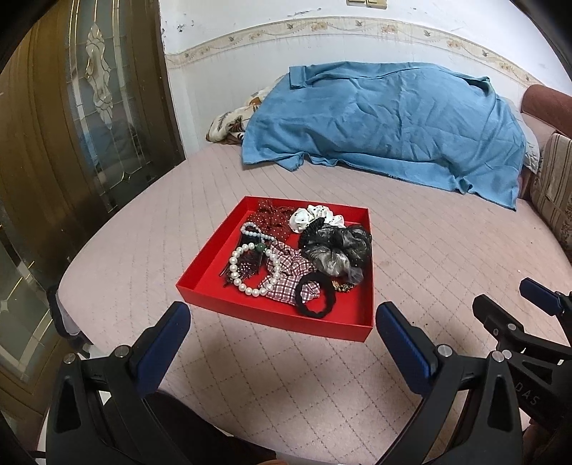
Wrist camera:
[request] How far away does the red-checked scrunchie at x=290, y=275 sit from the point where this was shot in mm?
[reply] The red-checked scrunchie at x=290, y=275 sits about 272 mm away.
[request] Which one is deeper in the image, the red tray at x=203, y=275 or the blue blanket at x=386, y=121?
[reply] The blue blanket is further away.
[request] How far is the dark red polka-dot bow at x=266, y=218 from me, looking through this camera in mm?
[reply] Around 375 mm.
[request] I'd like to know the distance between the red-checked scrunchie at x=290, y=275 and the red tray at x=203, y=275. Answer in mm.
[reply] It comes to 129 mm.
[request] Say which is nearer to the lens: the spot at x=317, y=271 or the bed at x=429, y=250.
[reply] Going with the spot at x=317, y=271.
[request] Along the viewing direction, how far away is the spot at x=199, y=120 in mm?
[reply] Somewhere near 1057 mm.
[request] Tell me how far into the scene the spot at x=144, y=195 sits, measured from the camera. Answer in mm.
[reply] Estimated at 580 mm.
